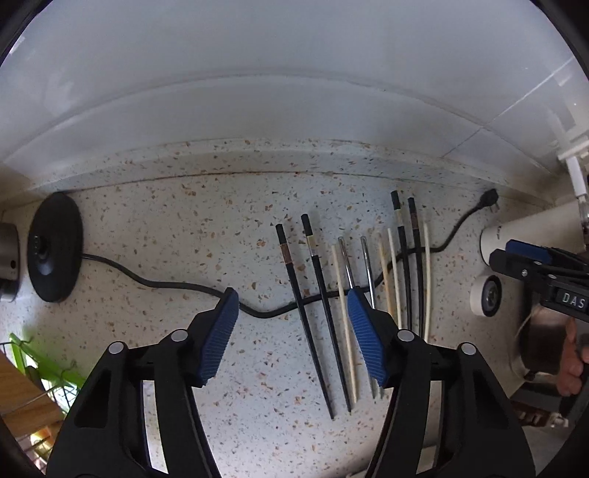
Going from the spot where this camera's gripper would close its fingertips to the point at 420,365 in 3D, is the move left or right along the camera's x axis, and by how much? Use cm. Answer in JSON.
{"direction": "right", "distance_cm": 4.3}

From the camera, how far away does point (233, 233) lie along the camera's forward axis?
0.763ft

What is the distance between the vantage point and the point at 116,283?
0.206 m

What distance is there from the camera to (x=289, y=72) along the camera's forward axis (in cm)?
12.4

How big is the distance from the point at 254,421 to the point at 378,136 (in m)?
0.343

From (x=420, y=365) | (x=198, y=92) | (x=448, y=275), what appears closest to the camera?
(x=420, y=365)

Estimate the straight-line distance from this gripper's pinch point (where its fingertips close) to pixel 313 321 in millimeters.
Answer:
113

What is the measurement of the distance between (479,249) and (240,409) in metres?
0.407

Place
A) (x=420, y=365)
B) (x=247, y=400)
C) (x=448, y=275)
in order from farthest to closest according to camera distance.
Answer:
(x=448, y=275), (x=247, y=400), (x=420, y=365)

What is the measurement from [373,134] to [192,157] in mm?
181

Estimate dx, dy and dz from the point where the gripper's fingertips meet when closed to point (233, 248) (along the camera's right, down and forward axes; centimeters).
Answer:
(-5.8, -2.6, 10.0)

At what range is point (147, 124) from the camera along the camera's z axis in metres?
0.154

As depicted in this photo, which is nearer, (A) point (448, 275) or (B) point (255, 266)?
(B) point (255, 266)

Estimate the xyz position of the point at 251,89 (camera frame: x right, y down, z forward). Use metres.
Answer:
(-0.028, -0.109, 0.138)

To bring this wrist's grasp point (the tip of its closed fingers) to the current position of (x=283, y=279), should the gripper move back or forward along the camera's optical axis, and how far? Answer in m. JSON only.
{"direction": "forward", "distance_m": 0.101}

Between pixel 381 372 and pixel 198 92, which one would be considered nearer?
pixel 381 372

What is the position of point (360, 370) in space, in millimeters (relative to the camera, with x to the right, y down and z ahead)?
(81, 151, 223)

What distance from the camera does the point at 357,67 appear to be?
11.5 centimetres

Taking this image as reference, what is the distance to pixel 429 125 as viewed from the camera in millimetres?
171

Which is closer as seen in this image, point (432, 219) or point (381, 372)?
point (381, 372)

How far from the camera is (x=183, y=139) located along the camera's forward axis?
189 mm

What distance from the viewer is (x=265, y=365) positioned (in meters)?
0.214

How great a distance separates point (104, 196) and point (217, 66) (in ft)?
0.755

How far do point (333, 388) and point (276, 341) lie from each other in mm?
91

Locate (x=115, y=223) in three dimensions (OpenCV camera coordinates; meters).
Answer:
(-0.213, -0.019, 0.216)

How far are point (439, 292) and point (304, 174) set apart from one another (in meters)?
0.233

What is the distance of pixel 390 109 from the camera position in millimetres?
157
